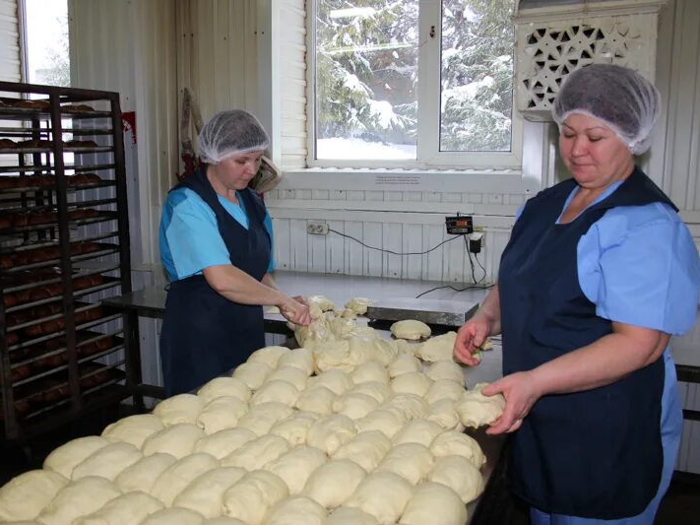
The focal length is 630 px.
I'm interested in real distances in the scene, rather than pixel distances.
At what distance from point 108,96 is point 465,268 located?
2257mm

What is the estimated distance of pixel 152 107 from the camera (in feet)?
12.9

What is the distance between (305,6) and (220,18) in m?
0.55

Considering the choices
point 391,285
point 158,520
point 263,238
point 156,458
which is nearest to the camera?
point 158,520

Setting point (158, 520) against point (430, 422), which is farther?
point (430, 422)

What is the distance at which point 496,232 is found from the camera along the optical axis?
11.1ft

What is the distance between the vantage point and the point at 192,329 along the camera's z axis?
7.96ft

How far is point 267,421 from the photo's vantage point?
5.36 ft

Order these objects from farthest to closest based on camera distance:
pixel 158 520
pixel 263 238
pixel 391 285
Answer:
pixel 391 285 → pixel 263 238 → pixel 158 520

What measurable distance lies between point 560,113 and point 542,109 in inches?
41.3

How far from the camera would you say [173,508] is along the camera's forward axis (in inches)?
49.1

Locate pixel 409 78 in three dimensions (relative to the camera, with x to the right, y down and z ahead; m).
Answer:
(0.35, -1.09, 3.78)

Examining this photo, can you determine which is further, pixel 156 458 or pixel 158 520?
pixel 156 458

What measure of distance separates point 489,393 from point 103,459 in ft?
2.92

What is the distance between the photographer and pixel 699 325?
2.63m

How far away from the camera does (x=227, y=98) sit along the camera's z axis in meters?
3.99

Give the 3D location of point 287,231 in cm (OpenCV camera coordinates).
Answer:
(-38, -19, 391)

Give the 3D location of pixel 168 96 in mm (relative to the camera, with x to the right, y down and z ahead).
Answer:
(-1159, -1064, 4024)

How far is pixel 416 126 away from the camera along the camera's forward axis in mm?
3806

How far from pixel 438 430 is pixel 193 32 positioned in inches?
131

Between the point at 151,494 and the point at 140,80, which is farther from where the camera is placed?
the point at 140,80

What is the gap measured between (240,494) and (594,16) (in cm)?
218

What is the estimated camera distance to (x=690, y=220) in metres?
3.01
